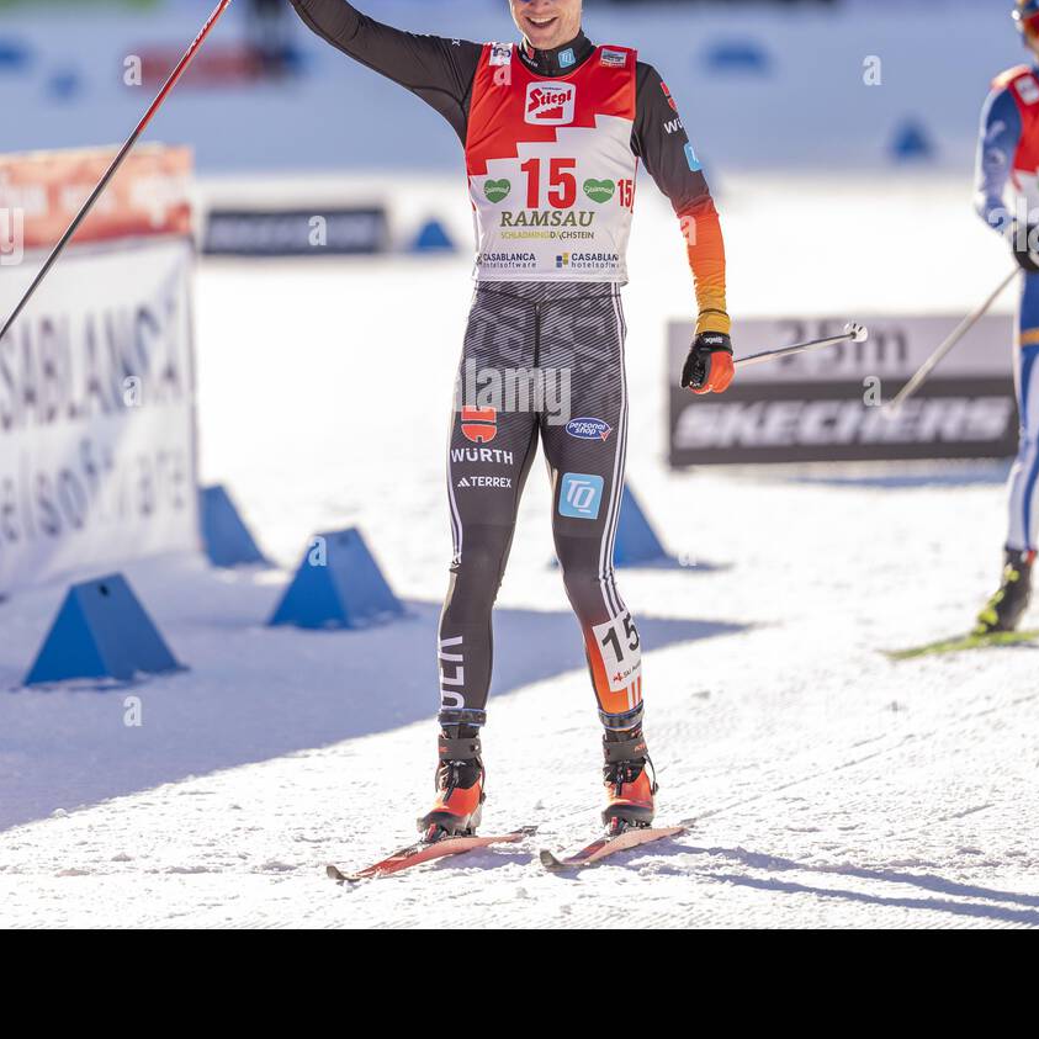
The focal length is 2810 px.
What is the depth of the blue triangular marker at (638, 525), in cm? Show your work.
Edges: (624, 484), (675, 564)
Real span across the line of sight ≈ 38.5 cm
Span in the image = sqrt((675 - 624)^2 + (564 - 484)^2) = 95 px
Depth = focal length * real span / span in the image = 2810 * 38.5 / 95 = 1138.8 cm
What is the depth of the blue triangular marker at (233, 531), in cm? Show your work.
Edges: (202, 486), (252, 567)
Real span across the line of sight ≈ 39.0 cm
Span in the image = sqrt((252 - 202)^2 + (567 - 486)^2) = 95 px
Depth = focal length * real span / span in the image = 2810 * 39.0 / 95 = 1153.6 cm
